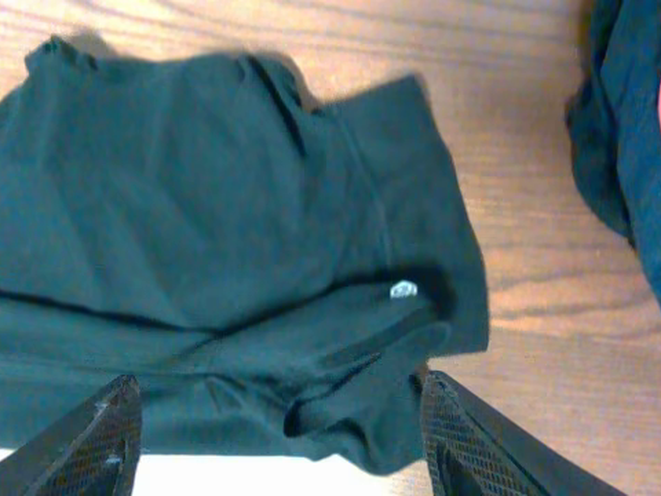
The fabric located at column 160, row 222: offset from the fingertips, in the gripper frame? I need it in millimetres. Left 96 mm / down 60 mm / forward 260 mm
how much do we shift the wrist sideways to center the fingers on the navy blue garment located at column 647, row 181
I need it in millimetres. Right 213 mm
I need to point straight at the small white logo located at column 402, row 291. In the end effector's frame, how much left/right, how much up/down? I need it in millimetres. Right 82 mm / down 80 mm
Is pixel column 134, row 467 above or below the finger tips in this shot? Below
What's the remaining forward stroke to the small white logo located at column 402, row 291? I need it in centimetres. 18.8 cm
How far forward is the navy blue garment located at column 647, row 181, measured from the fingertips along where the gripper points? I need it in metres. 0.178 m
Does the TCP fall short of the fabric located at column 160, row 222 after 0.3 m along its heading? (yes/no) No
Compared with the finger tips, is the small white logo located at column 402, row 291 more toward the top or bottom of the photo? Top
